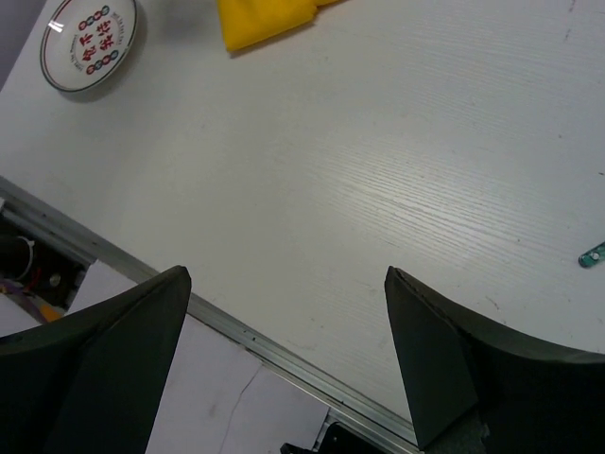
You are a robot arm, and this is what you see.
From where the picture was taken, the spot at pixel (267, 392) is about 41.5 centimeters away.
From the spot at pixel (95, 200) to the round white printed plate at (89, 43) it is 27.9 centimeters.
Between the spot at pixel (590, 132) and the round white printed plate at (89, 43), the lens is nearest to the spot at pixel (590, 132).
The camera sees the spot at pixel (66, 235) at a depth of 55.8 centimeters.
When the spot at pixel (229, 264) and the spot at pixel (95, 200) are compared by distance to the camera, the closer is the spot at pixel (229, 264).
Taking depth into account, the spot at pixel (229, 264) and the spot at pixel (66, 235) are 28.7 centimeters apart.
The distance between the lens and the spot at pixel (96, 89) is 59.1 centimeters.
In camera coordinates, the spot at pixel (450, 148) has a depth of 40.1 centimeters.
